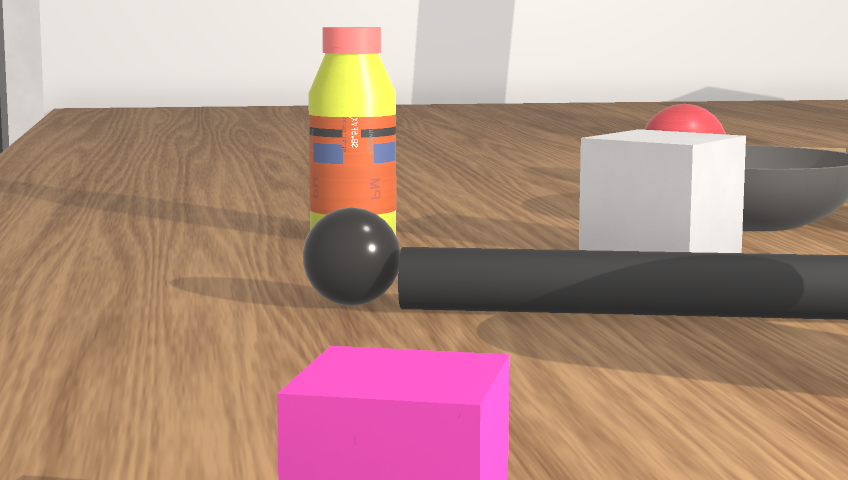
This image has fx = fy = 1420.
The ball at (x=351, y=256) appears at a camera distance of 55.9 cm.
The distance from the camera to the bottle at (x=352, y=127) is 71.6 cm.
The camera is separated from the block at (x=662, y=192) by 65.6 cm.
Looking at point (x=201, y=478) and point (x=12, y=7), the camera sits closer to point (x=201, y=478).
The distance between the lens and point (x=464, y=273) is 55.4 cm.
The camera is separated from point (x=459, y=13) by 171.6 cm.
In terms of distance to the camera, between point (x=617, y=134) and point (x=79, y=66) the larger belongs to point (x=79, y=66).
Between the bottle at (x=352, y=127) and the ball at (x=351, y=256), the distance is 16.9 cm.
